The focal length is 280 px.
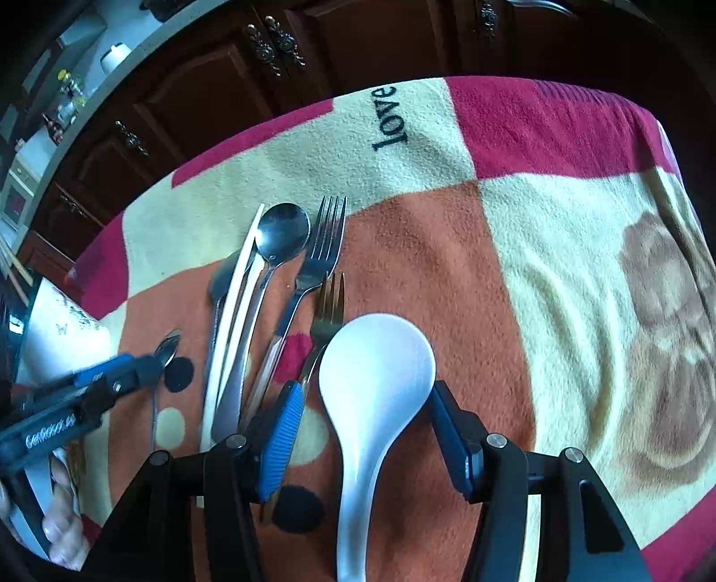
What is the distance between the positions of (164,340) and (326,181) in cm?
17.2

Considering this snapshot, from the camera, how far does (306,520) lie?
11.0 centimetres

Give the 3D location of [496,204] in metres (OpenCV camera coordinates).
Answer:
(0.083, -0.069, 0.144)

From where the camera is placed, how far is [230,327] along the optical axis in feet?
0.52

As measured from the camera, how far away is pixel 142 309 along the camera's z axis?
20.6 cm

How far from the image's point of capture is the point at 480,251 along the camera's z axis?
14.1 cm

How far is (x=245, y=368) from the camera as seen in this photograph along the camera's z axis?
14.9 centimetres

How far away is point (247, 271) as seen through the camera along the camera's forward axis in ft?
0.57

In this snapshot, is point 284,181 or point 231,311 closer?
point 231,311

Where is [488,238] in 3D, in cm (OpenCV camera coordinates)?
(7.3, -4.6, 14.1)

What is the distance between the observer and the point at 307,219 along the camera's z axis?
0.17 m

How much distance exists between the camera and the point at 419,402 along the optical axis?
116 mm

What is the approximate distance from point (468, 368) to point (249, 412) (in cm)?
11.5

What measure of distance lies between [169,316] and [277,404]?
16.3 centimetres

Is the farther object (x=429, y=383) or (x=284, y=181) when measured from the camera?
(x=284, y=181)

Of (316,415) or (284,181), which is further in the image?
(284,181)

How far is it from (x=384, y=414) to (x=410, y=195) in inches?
5.00
